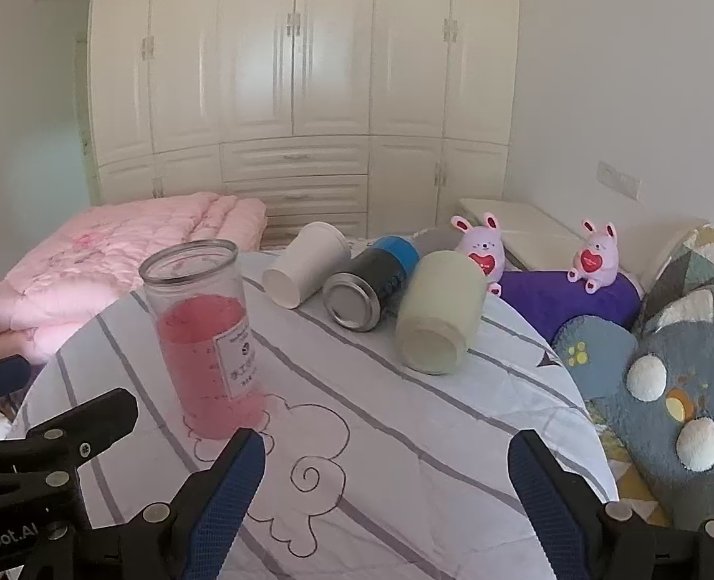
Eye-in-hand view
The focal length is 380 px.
Prompt: How far from the camera would you say the pale green tumbler at (440,314) is?
a. 0.302 m b. 0.190 m c. 0.074 m d. 0.119 m
Response: a. 0.302 m

Prompt: distance from camera to the white paper cup at (306,271)?
a. 0.736 m b. 0.126 m c. 0.409 m d. 0.227 m
Response: c. 0.409 m

Prompt: I want the one farther from the camera, the grey plush toy at (704,407) or point (438,80).
a. the grey plush toy at (704,407) b. point (438,80)
Response: b. point (438,80)

Prompt: Which one's further back, point (294,499) or point (380,221)?
a. point (380,221) b. point (294,499)
Response: a. point (380,221)

Prompt: Range to point (376,91)?
a. 3.648 m b. 0.903 m c. 0.449 m d. 1.815 m
Response: d. 1.815 m

